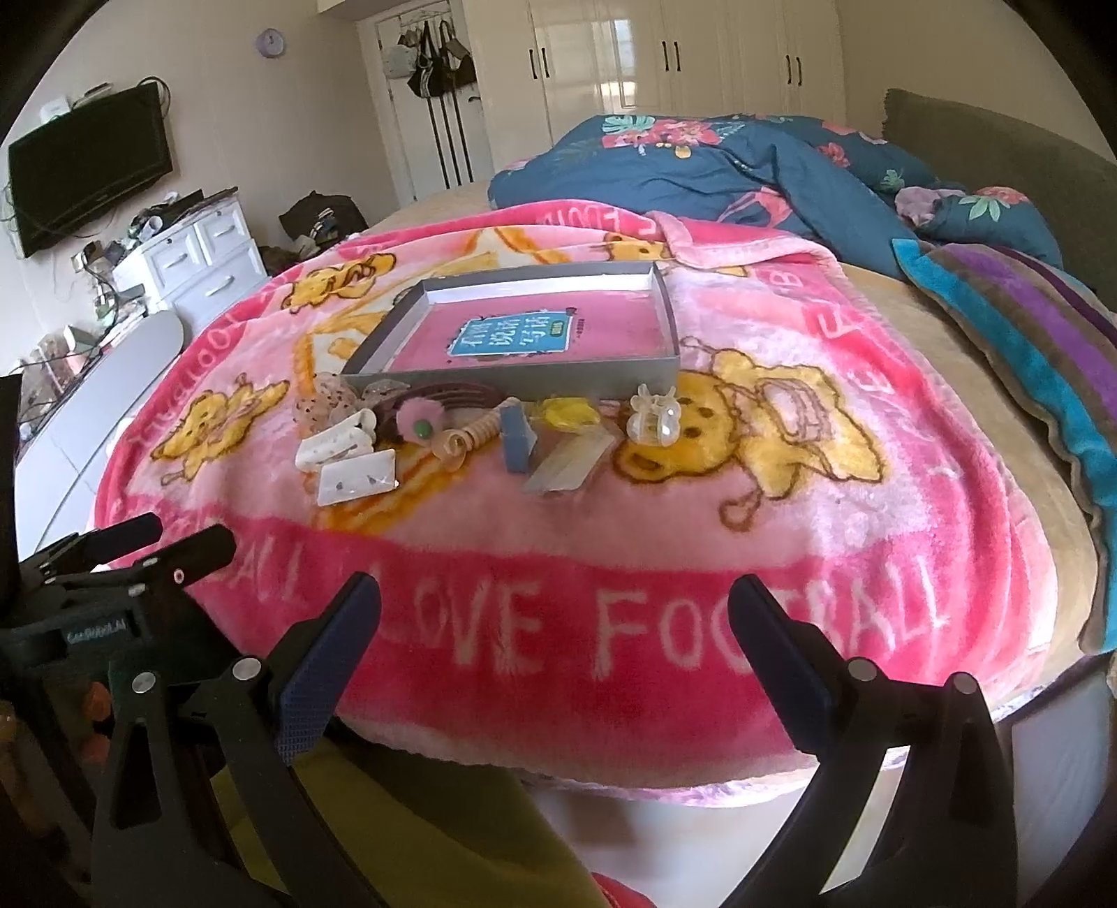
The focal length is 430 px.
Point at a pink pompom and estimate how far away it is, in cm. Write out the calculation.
Position in the image: (420, 418)
Opposite edges: (414, 443), (427, 399)
Apparent size = √((427 - 414)² + (443 - 399)²) = 46 px
Actual size ≈ 3.4 cm
Distance from the camera = focal length × actual size / apparent size = 430 × 3.4 / 46 = 31.8 cm
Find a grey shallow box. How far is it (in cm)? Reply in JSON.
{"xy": [611, 376], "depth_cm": 33.5}
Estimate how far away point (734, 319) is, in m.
0.408
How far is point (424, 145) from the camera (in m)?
2.635
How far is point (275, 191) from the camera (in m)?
1.630
